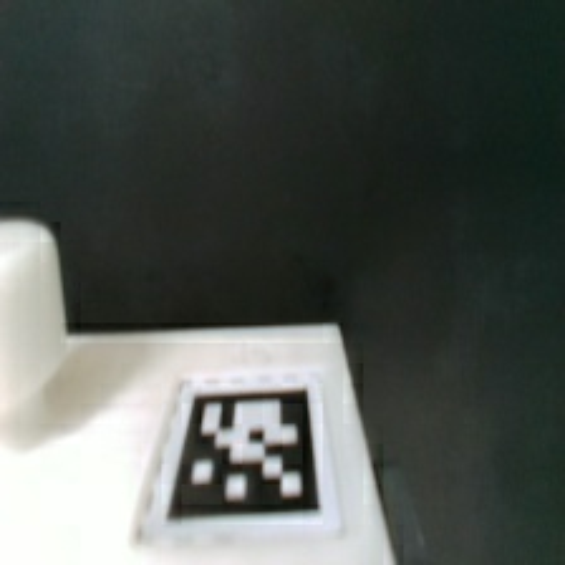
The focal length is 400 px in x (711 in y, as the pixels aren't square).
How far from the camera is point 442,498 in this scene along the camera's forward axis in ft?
0.37

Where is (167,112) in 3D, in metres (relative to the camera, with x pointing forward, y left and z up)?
(0.096, 0.029, 0.022)

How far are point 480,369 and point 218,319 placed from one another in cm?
7.0

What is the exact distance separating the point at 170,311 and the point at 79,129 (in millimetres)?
33

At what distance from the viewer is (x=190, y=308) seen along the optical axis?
0.340 feet

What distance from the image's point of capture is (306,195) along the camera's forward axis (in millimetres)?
99

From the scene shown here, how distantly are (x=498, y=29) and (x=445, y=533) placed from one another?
7.7 centimetres

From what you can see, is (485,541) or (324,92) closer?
(324,92)

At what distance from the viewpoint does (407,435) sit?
0.11m

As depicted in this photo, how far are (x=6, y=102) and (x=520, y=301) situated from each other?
0.430 feet

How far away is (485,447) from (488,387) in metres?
0.01

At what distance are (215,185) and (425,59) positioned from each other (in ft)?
0.17

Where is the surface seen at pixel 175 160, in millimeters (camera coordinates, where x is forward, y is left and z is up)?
(98, 27, 16)

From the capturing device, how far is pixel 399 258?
4.02 inches

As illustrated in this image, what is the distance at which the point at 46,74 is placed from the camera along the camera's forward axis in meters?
0.09

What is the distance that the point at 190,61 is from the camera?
0.09 metres

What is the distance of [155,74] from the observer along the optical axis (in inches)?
3.72

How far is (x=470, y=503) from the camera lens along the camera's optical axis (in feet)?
0.37

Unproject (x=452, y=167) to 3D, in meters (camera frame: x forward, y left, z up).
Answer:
(0.099, -0.041, 0.015)
